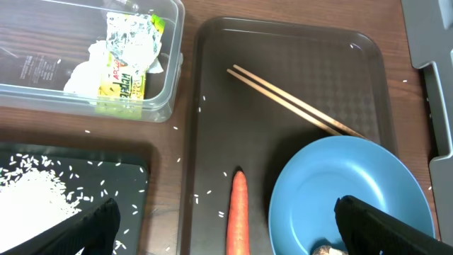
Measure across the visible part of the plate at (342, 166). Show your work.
Real span ~ 18.4 cm
Edge pixels: (270, 202), (416, 182)
Apparent span = sqrt((416 - 270)**2 + (202 - 182)**2) = 147 px
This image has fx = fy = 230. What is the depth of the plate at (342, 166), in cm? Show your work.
Depth = focal length * real span / apparent span = 230 * 18.4 / 147 = 28.8 cm
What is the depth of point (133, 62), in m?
0.278
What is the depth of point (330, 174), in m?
0.314
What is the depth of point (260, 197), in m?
0.302
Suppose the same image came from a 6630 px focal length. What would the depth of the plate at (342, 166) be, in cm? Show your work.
Depth = focal length * real span / apparent span = 6630 * 18.4 / 147 = 829.9 cm
